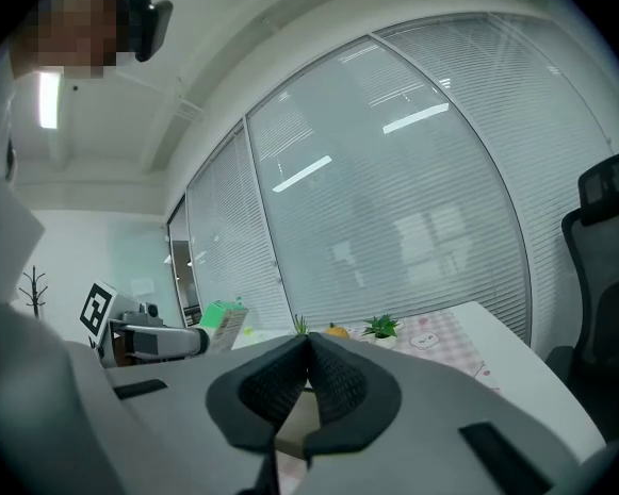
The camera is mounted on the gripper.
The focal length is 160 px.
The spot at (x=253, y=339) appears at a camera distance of 78.8 cm.
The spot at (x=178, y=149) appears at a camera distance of 189.4 cm.
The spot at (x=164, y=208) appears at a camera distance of 201.2 cm.
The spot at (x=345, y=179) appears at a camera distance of 68.4 cm.
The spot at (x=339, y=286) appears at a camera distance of 69.9 cm.
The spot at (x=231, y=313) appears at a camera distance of 14.5 cm.
